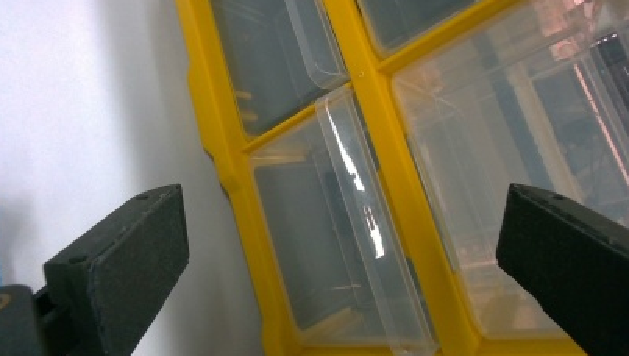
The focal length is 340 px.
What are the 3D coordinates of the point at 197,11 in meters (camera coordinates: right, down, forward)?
(-0.074, -0.106, 0.213)

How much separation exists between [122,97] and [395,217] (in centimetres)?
15.7

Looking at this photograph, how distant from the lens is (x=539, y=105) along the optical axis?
116 millimetres

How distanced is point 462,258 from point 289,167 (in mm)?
95

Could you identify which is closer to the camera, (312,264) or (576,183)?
(576,183)

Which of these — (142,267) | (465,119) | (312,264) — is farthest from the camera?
(312,264)

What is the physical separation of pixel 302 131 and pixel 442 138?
0.07 metres

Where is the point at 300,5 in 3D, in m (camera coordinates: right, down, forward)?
(-0.007, -0.083, 0.163)

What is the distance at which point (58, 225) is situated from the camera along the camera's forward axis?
0.14 m

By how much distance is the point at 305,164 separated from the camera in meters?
0.18

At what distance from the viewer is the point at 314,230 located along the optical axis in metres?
0.18

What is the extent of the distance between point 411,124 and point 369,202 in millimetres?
38

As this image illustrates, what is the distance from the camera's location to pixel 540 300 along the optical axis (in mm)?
80

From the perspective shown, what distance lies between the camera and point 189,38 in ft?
0.70

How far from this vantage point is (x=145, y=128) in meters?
0.19

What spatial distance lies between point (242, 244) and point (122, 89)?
0.11 meters

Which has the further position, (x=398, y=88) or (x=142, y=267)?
(x=398, y=88)

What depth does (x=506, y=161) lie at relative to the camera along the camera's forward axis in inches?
4.86

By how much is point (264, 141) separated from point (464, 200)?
0.11 meters

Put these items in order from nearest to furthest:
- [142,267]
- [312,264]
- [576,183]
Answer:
[142,267] → [576,183] → [312,264]

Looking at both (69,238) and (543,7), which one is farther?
(69,238)

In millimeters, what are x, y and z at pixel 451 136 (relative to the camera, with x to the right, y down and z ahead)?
(54, -16, 134)

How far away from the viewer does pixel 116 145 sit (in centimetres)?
17.2
